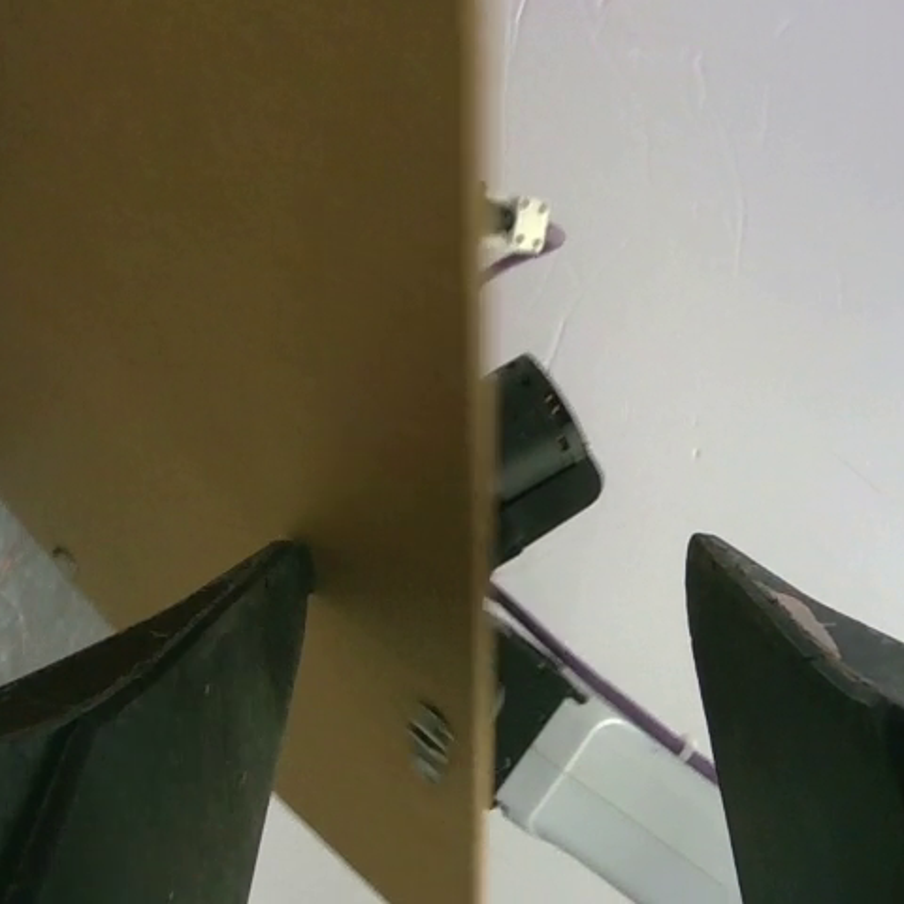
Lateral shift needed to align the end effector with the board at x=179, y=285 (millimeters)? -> left by 56 mm
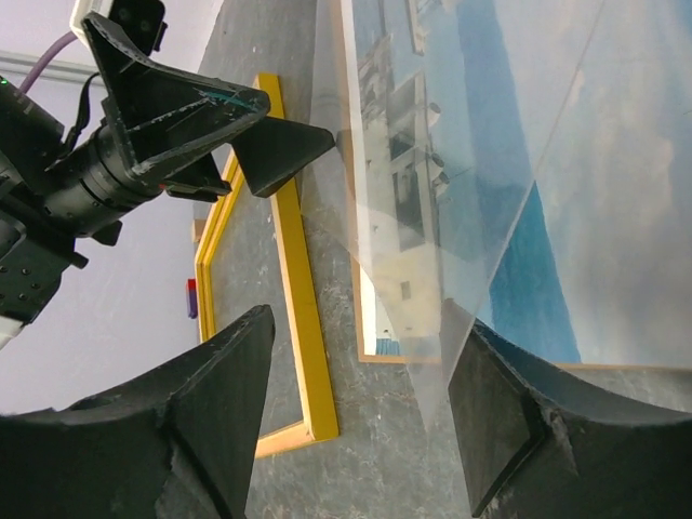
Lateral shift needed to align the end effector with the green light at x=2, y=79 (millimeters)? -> left by 222 mm
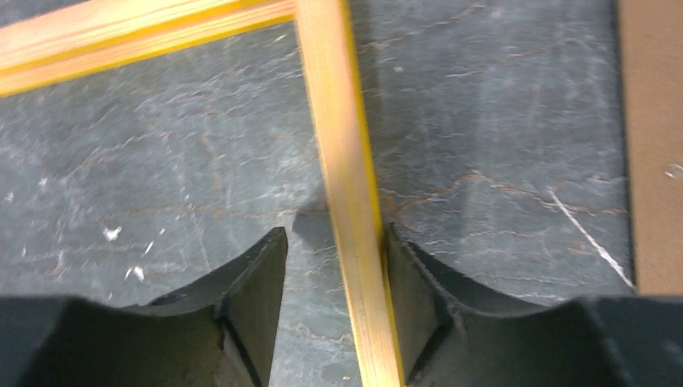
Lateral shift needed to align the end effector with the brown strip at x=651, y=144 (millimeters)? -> right by 112 mm
